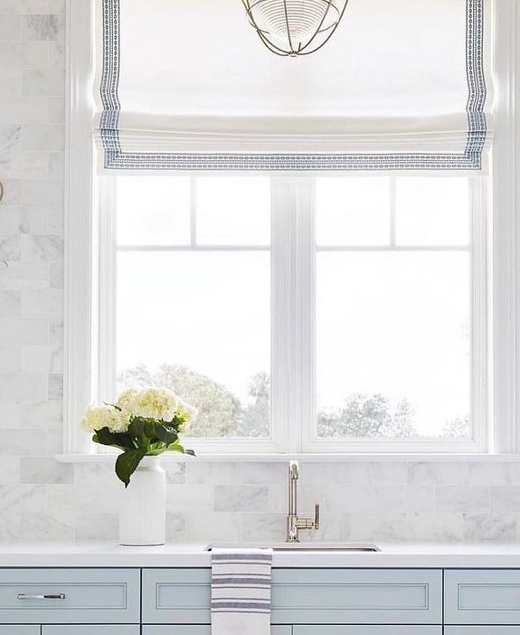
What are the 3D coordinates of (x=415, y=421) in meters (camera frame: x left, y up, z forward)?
(-0.54, -0.36, 3.84)

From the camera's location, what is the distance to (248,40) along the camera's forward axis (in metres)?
3.84

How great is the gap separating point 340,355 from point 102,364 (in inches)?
32.2

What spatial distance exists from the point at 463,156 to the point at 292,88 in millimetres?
626

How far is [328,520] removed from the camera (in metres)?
3.69

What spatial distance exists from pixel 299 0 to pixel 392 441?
2.01 meters

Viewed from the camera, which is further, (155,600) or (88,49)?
(88,49)

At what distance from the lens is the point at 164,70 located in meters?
3.84

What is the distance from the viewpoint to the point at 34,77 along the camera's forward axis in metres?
3.83

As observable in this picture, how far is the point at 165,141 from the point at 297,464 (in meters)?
1.17

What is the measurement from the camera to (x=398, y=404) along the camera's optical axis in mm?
3843

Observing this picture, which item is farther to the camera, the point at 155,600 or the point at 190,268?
the point at 190,268

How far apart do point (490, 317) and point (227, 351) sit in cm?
91

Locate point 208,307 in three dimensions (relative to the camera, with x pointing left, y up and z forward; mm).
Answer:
(178, 36, 3889)

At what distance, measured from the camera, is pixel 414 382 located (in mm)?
3849

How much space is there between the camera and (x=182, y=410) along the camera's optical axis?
11.3 feet

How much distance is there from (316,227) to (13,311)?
1.07 metres

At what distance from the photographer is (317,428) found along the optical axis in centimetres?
384

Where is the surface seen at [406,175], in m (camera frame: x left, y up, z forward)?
(-0.50, 0.48, 3.82)

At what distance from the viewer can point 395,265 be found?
388cm

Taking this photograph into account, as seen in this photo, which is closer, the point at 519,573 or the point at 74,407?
the point at 519,573
